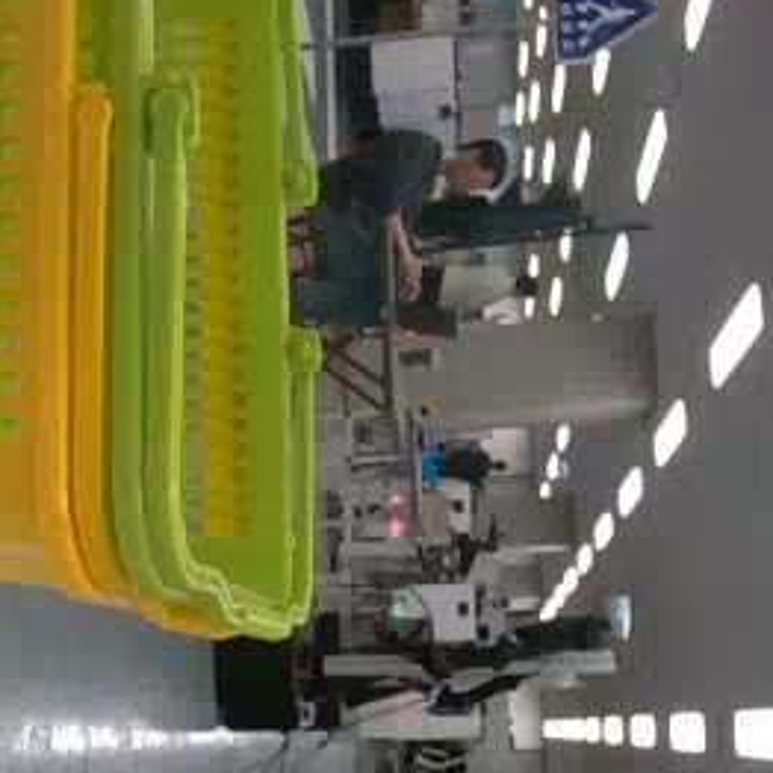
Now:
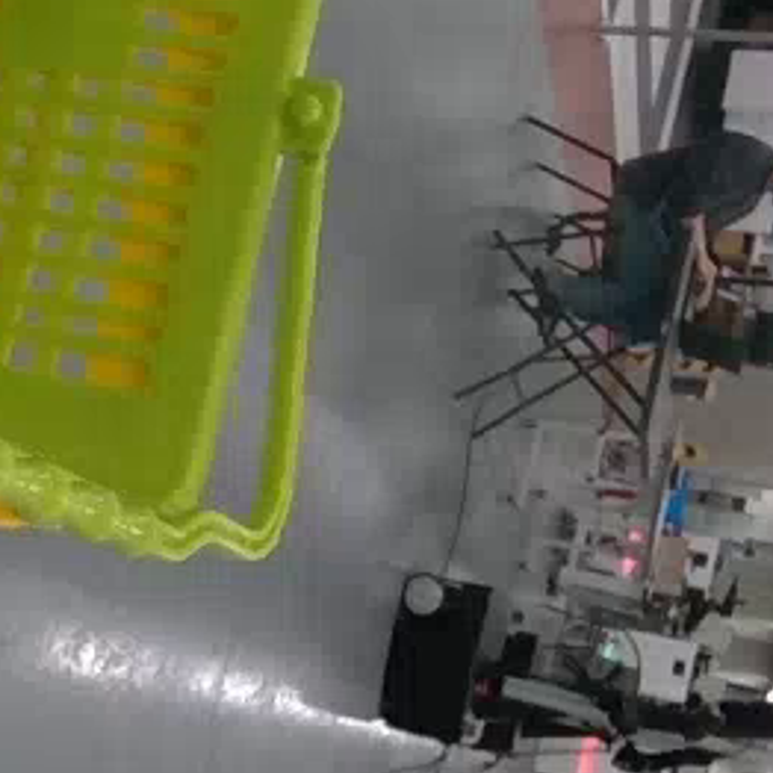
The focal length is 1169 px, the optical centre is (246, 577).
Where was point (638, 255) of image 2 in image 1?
[345, 252]
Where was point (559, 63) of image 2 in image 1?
hidden
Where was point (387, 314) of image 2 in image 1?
hidden
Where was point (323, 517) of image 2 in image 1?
hidden
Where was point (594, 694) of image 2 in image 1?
[405, 651]
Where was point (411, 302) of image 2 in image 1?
hidden
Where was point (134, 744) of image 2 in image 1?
out of view
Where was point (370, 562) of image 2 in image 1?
hidden
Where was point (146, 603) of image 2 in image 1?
[6, 674]
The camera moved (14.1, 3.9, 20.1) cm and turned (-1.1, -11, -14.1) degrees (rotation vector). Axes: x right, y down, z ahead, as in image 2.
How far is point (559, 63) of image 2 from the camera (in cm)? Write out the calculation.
Same point in image 1: hidden, so can't triangulate
Depth by eye ≈ 496.5 cm
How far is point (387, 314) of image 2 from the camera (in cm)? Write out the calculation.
Same point in image 1: hidden, so can't triangulate
Depth by eye ≈ 351.4 cm
